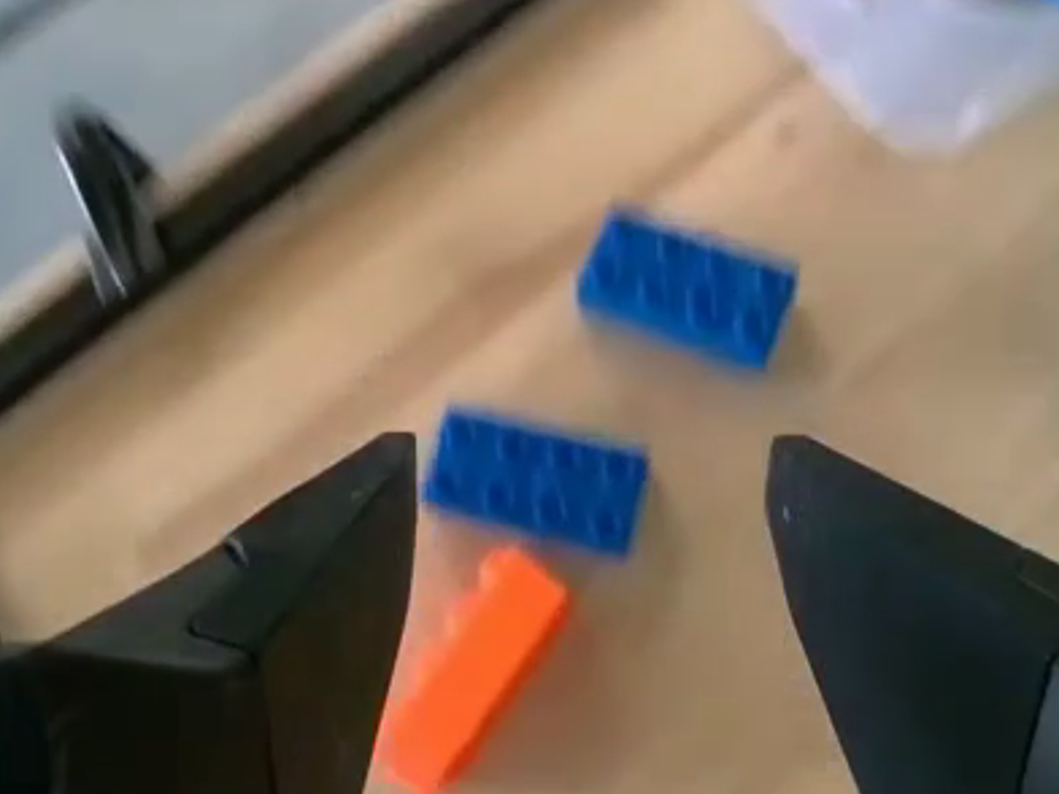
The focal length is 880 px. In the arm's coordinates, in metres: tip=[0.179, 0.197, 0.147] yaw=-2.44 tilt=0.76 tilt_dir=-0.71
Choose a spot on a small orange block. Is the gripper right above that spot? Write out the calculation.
Small orange block: at (479, 668)
Going straight down, the gripper lands at: (650, 601)
Offset right in the image: about -0.046 m
Offset up in the image: about -0.019 m
Image right, in the arm's axes = (cos(yaw), sin(yaw)) = (cos(-2.44), sin(-2.44)) = (-0.764, -0.645)
Image up, in the arm's axes = (-sin(yaw), cos(yaw)) = (0.645, -0.764)
Move = offset right * image right + offset up * image up = -0.046 * (-0.764, -0.645) + (-0.019) * (0.645, -0.764) = (0.023, 0.044) m
Goal = tip + move = (0.179, 0.197) + (0.023, 0.044) = (0.202, 0.241) m
Length of the move = sqrt(0.023^2 + 0.044^2) = 0.050 m
Lined up (within 0.02 m)? 0.050 >= 0.02, so no
